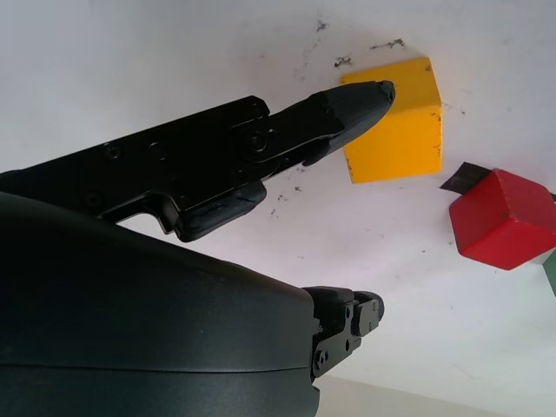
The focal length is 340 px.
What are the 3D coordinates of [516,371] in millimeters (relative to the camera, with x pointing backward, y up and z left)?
(-531, -255, -363)

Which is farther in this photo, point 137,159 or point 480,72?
point 480,72

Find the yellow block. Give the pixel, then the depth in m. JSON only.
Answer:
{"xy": [404, 130], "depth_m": 0.167}

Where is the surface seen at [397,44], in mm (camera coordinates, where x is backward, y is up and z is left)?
(-183, 89, -60)

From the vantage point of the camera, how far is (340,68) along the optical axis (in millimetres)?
196

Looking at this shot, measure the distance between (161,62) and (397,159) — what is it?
15.0cm

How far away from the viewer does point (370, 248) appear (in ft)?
1.088

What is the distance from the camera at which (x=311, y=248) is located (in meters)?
0.344

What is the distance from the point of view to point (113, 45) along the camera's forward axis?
200 millimetres

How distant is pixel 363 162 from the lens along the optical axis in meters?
0.185

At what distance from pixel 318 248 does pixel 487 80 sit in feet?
0.673

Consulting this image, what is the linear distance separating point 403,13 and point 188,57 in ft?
0.396

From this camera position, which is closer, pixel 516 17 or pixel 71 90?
pixel 516 17

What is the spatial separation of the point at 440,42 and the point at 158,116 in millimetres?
181

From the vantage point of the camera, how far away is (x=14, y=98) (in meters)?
0.240

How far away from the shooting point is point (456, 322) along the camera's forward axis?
0.429 metres

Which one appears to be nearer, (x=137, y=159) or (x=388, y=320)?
(x=137, y=159)

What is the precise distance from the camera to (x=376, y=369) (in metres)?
0.604
